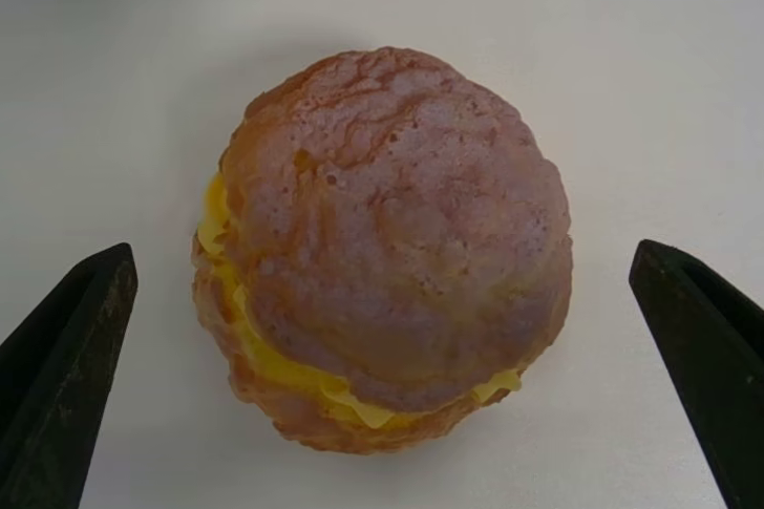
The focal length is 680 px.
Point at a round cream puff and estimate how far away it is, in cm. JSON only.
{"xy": [396, 237], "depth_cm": 10.5}
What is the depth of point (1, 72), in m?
0.180
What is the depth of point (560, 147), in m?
0.163
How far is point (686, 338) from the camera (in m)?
0.106
